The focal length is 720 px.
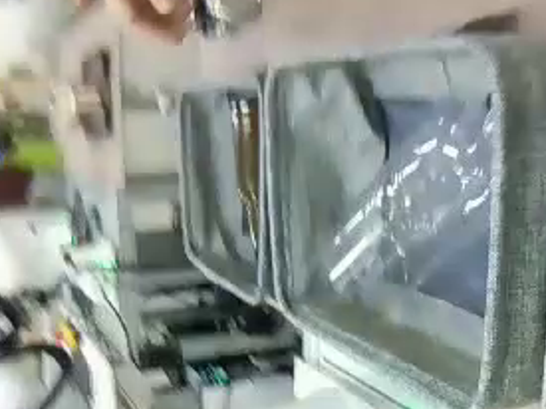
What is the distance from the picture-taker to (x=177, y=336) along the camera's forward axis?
237.4cm

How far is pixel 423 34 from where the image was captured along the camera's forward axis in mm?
567

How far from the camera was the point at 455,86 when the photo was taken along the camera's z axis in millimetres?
500

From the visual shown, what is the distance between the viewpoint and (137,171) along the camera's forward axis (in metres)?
2.386

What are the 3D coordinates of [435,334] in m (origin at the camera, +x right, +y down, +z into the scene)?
(0.129, 0.101, 0.550)

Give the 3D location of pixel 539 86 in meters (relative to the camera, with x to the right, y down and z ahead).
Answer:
(0.143, -0.067, 0.370)

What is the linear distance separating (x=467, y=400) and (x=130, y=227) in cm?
185.7

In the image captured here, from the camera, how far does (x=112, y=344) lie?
2.282 metres

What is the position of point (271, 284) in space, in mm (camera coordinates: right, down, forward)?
(-2, 76, 675)

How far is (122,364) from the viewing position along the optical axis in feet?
7.546

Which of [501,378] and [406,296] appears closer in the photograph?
[501,378]

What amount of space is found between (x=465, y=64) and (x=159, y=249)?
1.921m

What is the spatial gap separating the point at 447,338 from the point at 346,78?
22.9cm

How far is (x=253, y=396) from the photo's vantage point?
246.3 centimetres

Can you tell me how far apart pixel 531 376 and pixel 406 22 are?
32.0 centimetres

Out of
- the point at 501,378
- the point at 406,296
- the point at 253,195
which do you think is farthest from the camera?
the point at 253,195

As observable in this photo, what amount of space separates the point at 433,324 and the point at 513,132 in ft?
0.783

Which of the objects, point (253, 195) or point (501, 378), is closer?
point (501, 378)

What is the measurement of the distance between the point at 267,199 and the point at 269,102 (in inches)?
3.64

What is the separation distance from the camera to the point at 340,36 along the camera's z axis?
684 millimetres

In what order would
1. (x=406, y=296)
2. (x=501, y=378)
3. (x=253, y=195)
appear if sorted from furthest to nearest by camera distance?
1. (x=253, y=195)
2. (x=406, y=296)
3. (x=501, y=378)

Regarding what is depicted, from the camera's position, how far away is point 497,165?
0.362 meters

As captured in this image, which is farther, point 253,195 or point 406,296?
point 253,195
